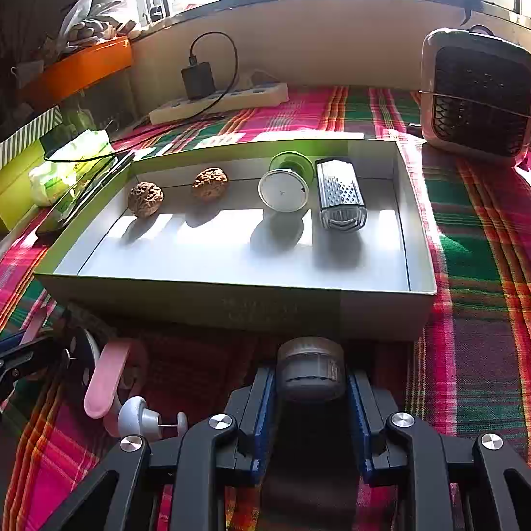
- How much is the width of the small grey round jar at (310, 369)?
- 0.026 meters
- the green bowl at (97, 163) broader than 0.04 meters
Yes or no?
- I'd need a view that shows the green bowl, and this one doesn't.
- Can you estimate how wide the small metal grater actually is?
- 0.026 meters
